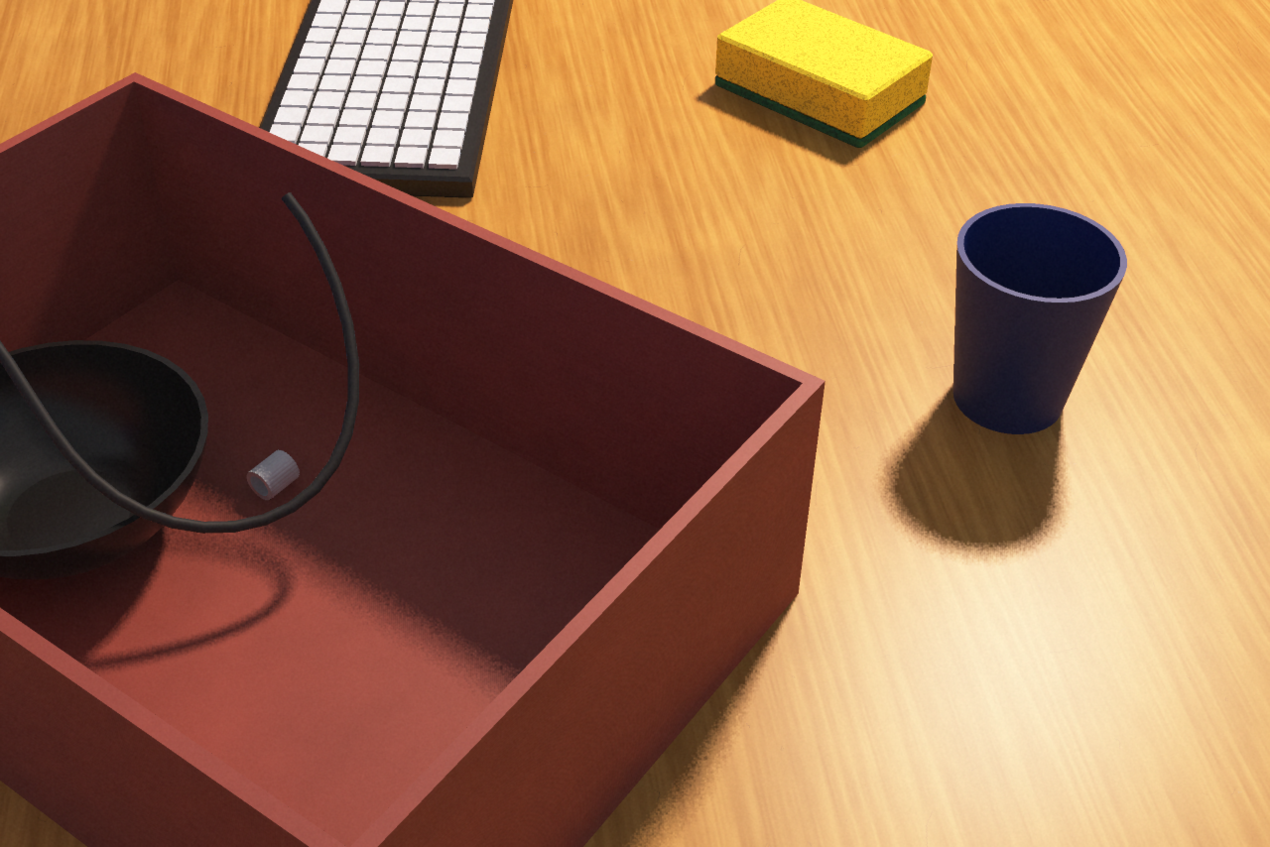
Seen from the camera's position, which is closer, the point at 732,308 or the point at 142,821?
the point at 142,821

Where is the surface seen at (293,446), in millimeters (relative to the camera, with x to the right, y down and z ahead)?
(-159, 11, 737)

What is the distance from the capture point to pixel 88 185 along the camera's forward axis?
754 millimetres

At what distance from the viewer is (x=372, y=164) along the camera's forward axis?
0.890 m

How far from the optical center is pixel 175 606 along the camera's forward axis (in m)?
0.664

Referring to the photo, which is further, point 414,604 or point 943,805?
point 414,604

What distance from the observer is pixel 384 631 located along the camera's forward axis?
25.81 inches

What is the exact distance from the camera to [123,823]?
1.768 feet

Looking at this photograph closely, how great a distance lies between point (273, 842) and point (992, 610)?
33.5cm

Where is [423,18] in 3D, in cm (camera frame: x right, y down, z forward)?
(-13.5, -25.8, 101.2)

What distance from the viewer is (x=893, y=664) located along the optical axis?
65.1 cm

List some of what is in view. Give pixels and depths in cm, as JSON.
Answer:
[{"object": "bowl", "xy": [114, 432], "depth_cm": 72.4}, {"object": "sponge", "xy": [823, 70], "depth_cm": 93.5}]

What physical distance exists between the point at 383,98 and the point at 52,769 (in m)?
0.500

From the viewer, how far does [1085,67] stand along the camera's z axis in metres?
1.012

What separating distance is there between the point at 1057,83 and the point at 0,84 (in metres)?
0.656

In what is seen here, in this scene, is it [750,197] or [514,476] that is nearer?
[514,476]

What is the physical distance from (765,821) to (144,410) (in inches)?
13.26

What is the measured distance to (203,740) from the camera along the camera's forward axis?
614 millimetres
